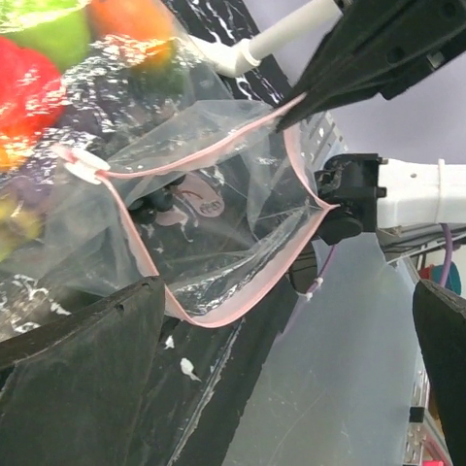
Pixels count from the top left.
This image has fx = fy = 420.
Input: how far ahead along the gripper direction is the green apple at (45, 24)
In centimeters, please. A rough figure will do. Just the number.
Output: 18
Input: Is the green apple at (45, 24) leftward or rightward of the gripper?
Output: left
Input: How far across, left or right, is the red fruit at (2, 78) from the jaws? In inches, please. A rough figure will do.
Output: 6 to the left
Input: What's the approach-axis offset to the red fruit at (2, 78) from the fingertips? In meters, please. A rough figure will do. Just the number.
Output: 0.13
